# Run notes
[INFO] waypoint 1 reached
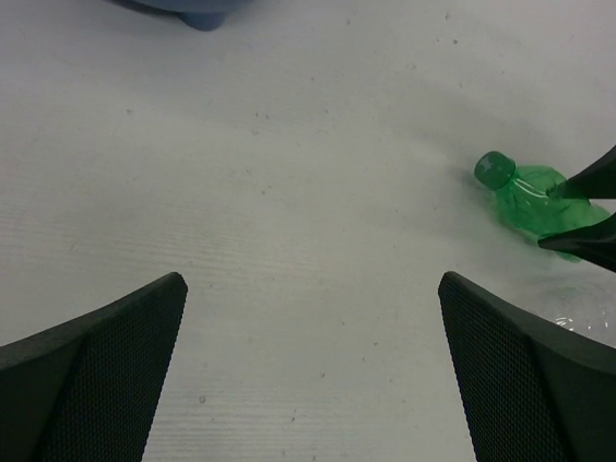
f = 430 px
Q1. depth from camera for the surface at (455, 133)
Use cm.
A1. 40.1 cm

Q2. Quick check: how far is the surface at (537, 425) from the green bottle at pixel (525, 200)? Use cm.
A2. 33.1 cm

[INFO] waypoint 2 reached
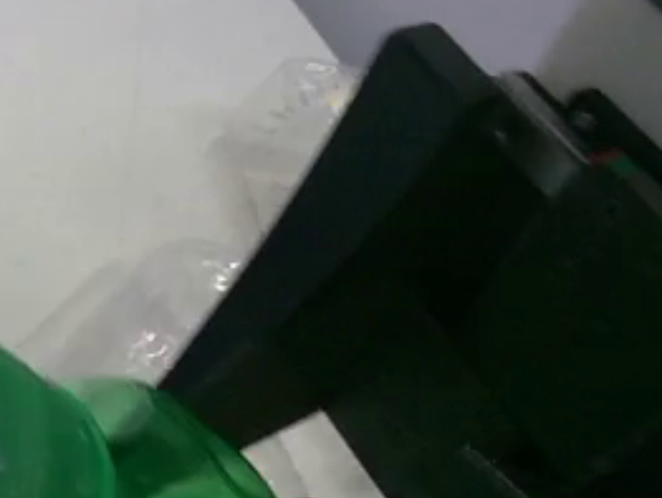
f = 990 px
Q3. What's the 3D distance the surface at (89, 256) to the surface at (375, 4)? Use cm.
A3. 37.4 cm

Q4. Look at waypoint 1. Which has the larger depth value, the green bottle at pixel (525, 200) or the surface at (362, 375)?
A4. the green bottle at pixel (525, 200)

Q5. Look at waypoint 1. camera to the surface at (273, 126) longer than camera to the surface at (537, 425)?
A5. yep

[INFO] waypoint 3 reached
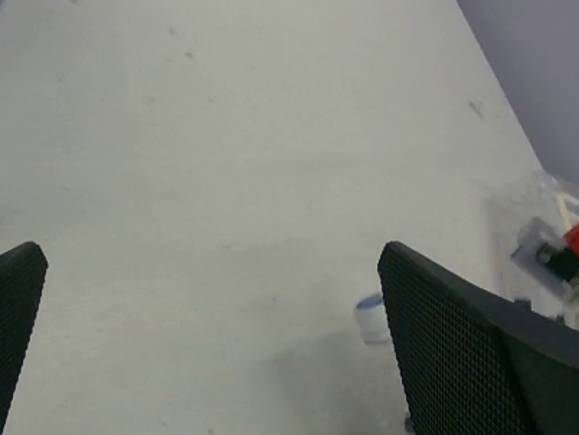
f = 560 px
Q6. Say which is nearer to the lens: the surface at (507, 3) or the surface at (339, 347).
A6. the surface at (339, 347)

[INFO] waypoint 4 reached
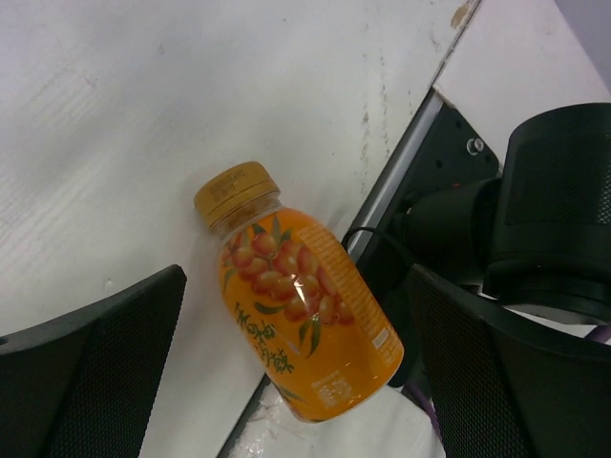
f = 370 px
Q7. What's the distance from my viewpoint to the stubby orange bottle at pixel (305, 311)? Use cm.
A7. 15.2 cm

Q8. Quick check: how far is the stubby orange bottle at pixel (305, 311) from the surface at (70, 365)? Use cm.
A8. 8.8 cm

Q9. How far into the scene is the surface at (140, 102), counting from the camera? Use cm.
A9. 18.4 cm

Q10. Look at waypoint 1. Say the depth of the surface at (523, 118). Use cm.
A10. 45.1 cm

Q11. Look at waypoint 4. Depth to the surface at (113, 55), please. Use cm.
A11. 18.0 cm

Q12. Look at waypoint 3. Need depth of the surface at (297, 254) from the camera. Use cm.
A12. 47.6 cm

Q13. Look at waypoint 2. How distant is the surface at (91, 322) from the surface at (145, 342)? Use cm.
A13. 2.9 cm

